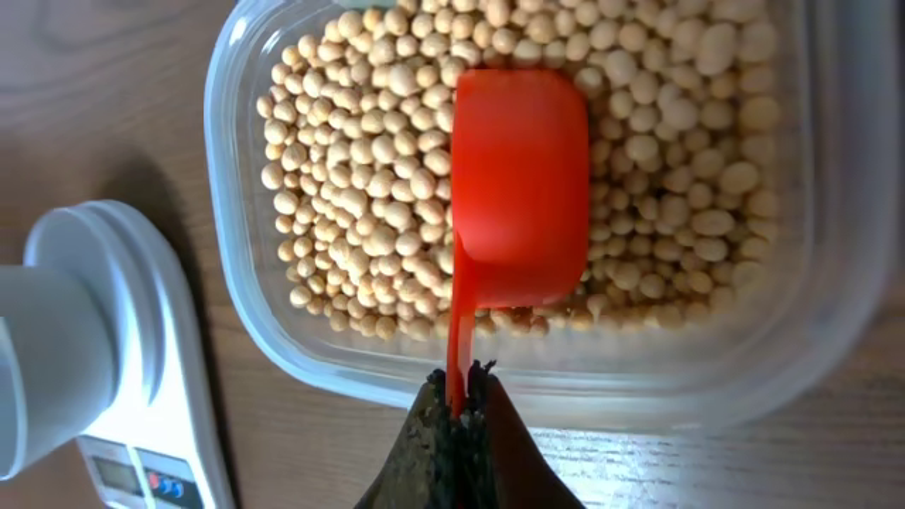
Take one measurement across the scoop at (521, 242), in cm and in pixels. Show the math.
Physical size: about 3.0 cm
Endpoints: (453, 241), (585, 244)
Size in pixels = sqrt((585 - 453)^2 + (244 - 241)^2) = 132 px
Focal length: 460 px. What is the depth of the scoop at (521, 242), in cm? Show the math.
Distance = focal length * physical size / size in pixels = 460 * 3.0 / 132 = 10.5 cm
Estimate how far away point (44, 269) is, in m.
0.259
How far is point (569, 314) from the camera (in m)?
0.123
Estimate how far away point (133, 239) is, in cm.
26.4
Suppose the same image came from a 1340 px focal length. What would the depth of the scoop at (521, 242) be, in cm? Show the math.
Distance = focal length * physical size / size in pixels = 1340 * 3.0 / 132 = 30.5 cm
